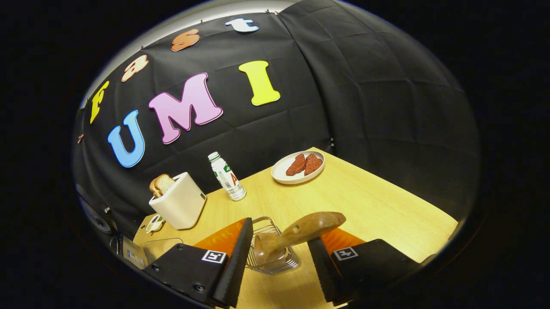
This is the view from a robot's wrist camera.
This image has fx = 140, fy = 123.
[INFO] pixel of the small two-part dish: not in view
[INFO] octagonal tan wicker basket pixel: not in view
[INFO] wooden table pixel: (378,201)
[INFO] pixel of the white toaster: (176,206)
